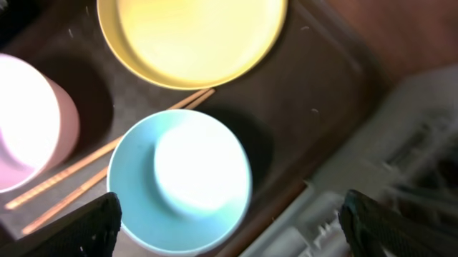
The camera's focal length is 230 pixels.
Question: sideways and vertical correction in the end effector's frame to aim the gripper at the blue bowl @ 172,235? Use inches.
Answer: 1.9 to the left; 4.1 down

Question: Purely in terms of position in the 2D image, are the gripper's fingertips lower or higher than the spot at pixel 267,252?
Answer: higher

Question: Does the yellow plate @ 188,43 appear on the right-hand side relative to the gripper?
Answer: no

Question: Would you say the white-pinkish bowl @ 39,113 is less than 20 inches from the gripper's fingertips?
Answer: yes

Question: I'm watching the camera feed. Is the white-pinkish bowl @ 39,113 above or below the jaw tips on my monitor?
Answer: above

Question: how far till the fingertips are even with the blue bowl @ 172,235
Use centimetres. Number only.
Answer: 7.7

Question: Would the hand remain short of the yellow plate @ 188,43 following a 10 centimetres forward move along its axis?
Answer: yes

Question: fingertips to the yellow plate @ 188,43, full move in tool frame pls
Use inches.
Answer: 1.6 to the left; 2.0 up; 7.0 forward

